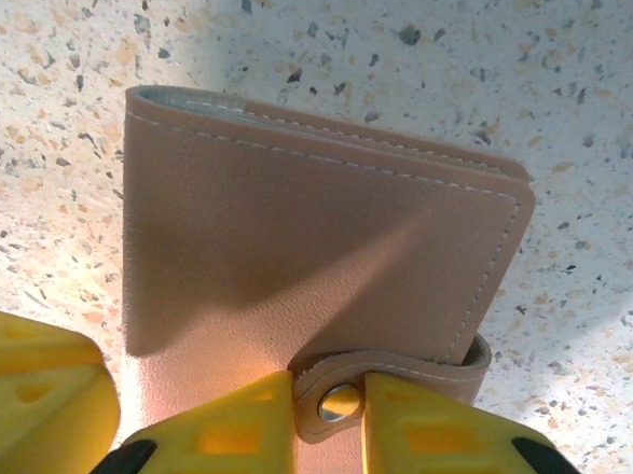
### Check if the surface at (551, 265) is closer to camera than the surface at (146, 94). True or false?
False

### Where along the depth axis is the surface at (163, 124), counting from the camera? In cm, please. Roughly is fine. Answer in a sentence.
It's about 7 cm away.

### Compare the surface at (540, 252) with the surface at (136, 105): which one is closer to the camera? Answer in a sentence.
It looks like the surface at (136, 105) is nearer.

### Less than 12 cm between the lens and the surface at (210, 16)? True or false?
True

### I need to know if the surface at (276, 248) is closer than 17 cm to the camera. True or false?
True

